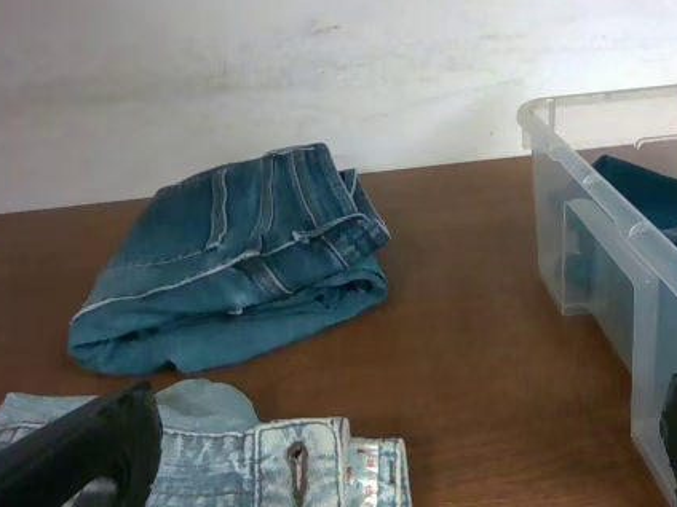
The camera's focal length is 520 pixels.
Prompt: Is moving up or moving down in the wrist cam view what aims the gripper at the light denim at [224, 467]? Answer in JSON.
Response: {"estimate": "down"}

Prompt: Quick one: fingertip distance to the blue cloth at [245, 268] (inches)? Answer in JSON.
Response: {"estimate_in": 11.9}

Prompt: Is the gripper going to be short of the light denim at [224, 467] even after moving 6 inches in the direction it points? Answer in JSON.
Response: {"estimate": false}

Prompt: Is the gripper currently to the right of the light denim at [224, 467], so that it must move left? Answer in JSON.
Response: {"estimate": true}

